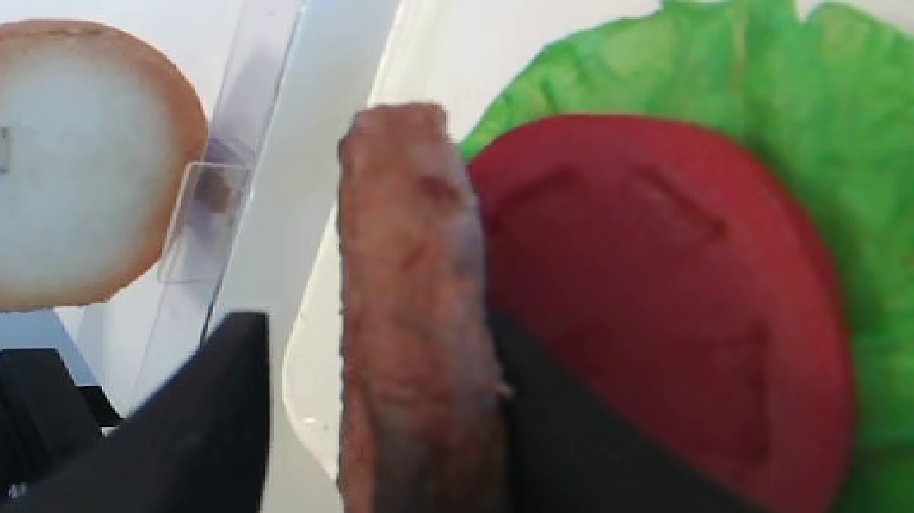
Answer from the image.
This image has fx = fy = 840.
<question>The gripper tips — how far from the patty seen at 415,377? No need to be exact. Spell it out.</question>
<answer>Thirty millimetres.</answer>
